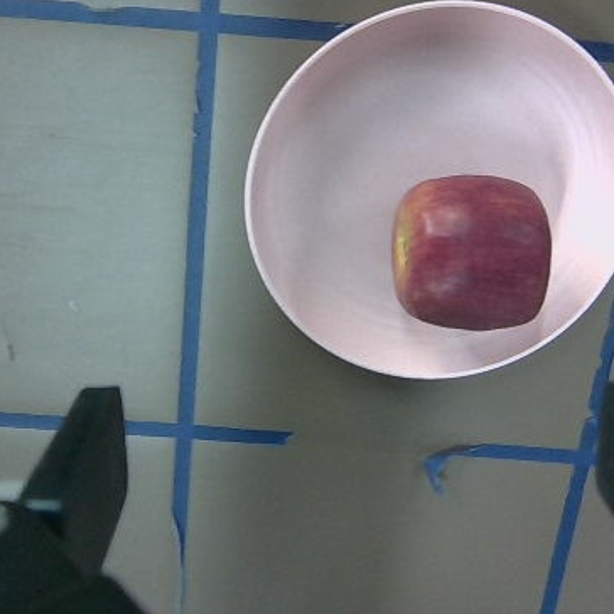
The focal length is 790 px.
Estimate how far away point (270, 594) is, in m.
0.503
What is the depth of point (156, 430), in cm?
46.5
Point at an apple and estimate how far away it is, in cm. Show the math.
Pixel: (469, 233)
Opposite edges: (393, 253), (550, 253)
Size in pixels = 550 - 393 = 157 px
Physical size ~ 7.2 cm
Distance from the camera = focal length * physical size / size in pixels = 790 * 7.2 / 157 = 36.2 cm
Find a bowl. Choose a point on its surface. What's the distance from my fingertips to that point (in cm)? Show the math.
Where the fingertips would meet: at (359, 406), depth ~ 15.9 cm
Bowl: at (436, 90), depth ~ 40.0 cm
Ahead = object depth - fingertip depth = 40.0 - 15.9 = 24.1 cm
Right of the fingertips ~ 5.6 cm
Down from the fingertips ~ -10.2 cm
Distance = sqrt(ahead**2 + right**2 + down**2) = sqrt(24.1**2 + 5.6**2 + (-10.2)**2) = 26.8 cm
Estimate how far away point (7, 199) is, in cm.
42.1
